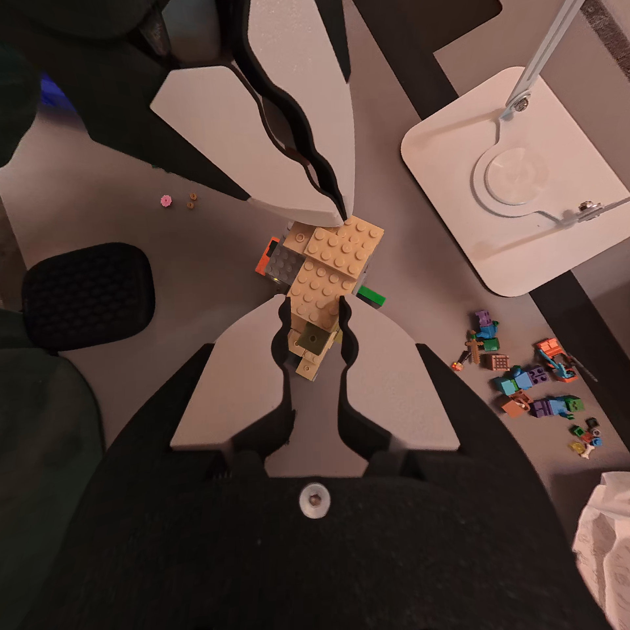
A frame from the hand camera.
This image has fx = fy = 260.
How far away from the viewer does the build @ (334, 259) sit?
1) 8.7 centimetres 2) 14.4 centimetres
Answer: 2
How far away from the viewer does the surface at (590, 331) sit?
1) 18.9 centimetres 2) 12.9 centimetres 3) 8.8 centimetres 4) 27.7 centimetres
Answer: 4
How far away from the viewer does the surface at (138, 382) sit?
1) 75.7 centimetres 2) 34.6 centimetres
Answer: 2
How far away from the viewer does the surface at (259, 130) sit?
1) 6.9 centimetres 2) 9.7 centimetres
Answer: 2
